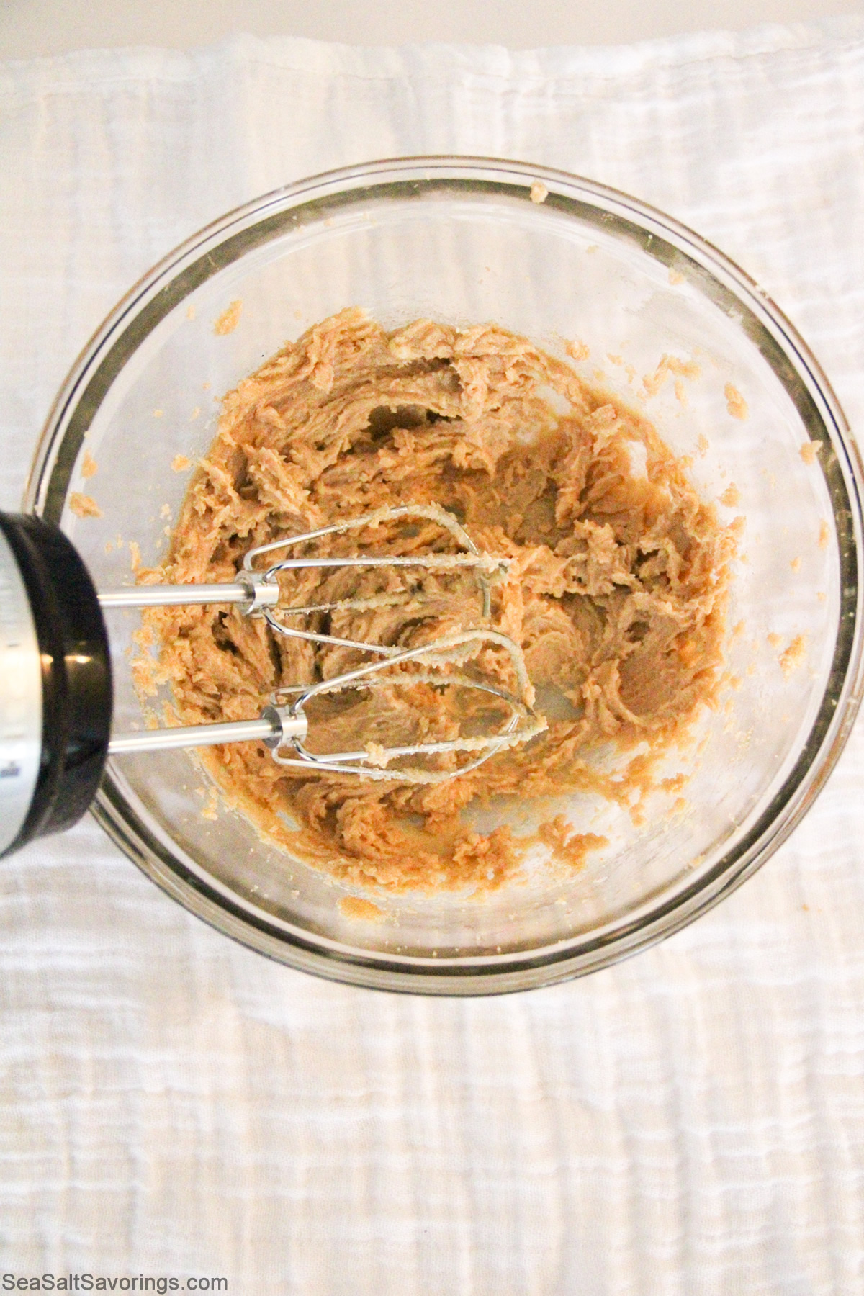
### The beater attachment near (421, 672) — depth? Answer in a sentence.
The depth is 451 mm.

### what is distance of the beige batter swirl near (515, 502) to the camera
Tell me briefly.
Around 464 mm.

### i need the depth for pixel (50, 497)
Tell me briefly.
Somewhere near 399 mm.

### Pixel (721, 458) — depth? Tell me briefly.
About 435 mm from the camera.

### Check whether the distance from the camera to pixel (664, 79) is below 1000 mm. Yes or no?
yes

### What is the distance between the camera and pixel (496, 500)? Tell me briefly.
464 mm from the camera.

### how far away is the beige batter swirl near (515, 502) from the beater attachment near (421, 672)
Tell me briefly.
Roughly 66 mm in a straight line.

